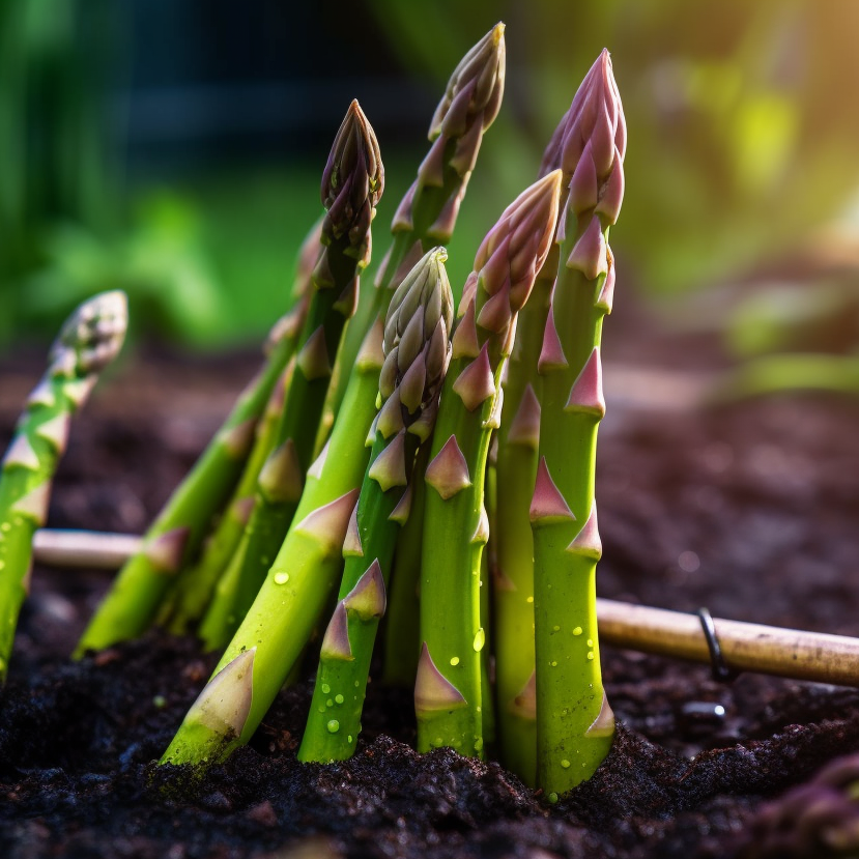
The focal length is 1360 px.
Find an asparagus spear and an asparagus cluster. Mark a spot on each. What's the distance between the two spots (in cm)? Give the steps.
Asparagus spear: pixel (575, 445), depth ≈ 31.8 cm
Asparagus cluster: pixel (378, 464), depth ≈ 31.3 cm
Gap across the image ≈ 4.6 cm
Depth gap = 31.8 - 31.3 = 0.5 cm
Straight-line distance = sqrt(gap across the image^2 + depth gap^2) = sqrt(4.6^2 + 0.5^2) = 4.6 cm
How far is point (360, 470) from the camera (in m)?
0.33
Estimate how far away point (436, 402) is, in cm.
31.7
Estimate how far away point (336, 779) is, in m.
0.31
